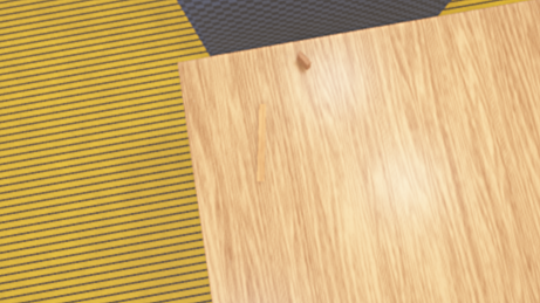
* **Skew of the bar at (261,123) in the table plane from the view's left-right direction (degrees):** 89
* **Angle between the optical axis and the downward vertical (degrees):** 6
